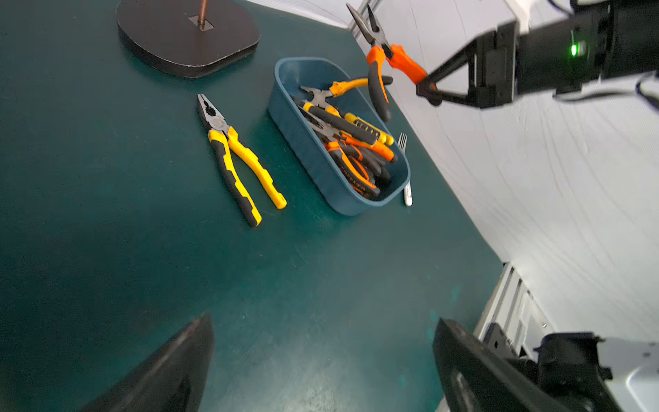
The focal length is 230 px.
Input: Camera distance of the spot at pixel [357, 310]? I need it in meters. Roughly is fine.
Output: Somewhere near 0.31 m.
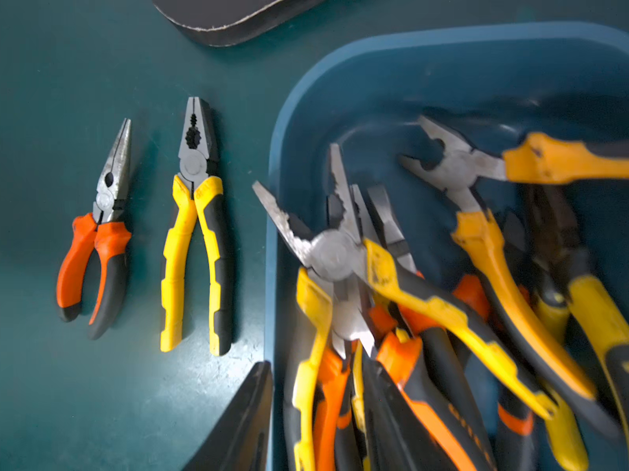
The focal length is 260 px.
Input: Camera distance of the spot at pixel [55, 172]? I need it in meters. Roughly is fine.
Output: Somewhere near 0.23 m.
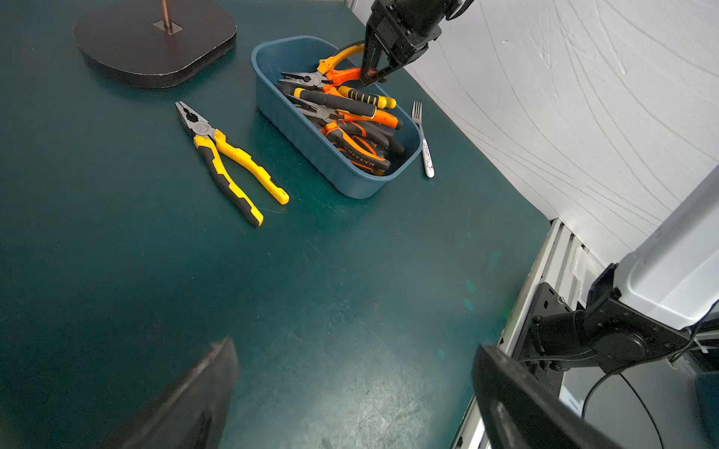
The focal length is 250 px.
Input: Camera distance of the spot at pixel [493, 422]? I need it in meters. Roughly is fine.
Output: Somewhere near 0.08 m.
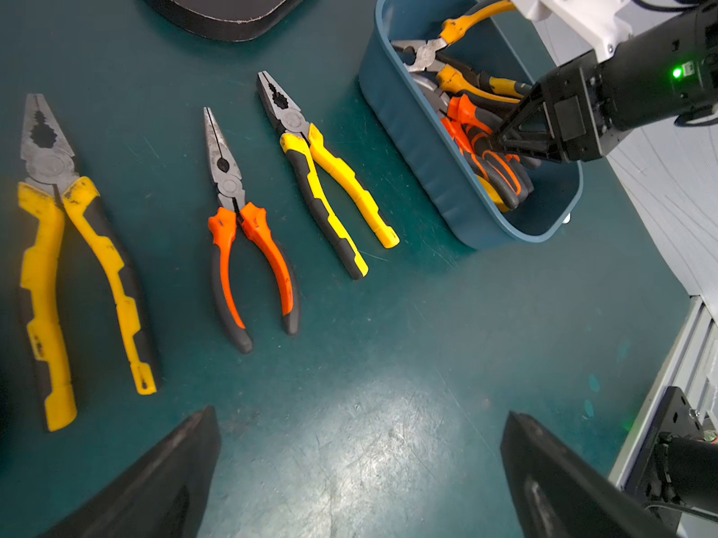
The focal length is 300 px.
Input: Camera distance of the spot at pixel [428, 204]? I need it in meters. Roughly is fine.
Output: Somewhere near 0.30 m.
